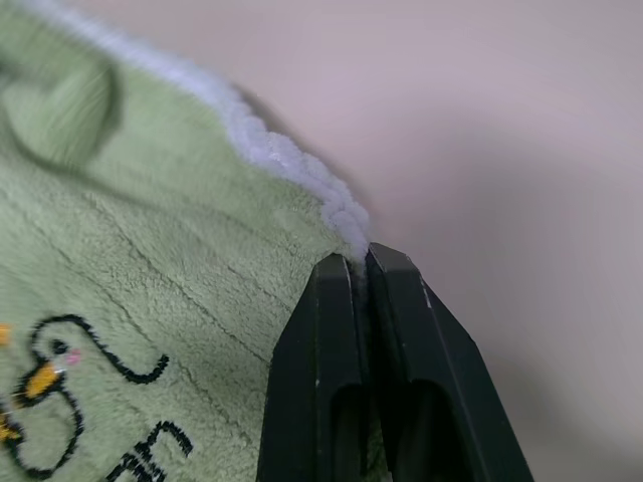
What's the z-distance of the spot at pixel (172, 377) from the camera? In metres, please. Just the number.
0.088
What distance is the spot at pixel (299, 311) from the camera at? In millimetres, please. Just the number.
72
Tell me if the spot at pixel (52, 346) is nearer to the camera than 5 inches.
Yes
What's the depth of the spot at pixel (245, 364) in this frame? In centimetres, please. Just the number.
8.6
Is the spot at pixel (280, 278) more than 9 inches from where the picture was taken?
No
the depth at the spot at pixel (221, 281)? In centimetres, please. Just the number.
9.7
